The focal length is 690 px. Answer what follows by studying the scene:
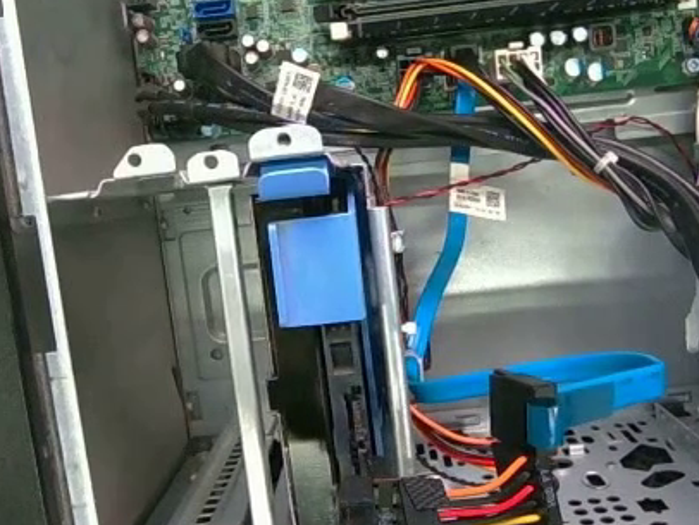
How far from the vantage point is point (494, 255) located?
0.326 metres

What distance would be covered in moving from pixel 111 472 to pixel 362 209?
0.123m

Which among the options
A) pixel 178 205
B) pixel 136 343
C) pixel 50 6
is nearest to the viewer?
pixel 50 6

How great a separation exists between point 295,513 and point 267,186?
86 mm

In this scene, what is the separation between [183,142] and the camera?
308mm

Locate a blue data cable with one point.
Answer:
[555, 386]

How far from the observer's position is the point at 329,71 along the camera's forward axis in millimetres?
297

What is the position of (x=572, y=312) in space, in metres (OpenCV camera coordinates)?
(0.107, 0.024, 0.328)

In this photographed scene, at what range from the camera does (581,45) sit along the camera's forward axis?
291 mm

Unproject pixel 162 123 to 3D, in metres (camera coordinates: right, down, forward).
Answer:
(-0.081, -0.061, 0.294)

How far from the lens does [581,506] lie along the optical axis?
0.251 m

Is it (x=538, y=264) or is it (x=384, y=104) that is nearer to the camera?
(x=384, y=104)

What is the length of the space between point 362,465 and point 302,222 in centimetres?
6.6

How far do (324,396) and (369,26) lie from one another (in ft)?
0.542

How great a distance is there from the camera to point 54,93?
8.49 inches

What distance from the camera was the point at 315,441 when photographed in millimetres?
177

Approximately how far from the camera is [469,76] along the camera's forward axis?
0.254 m
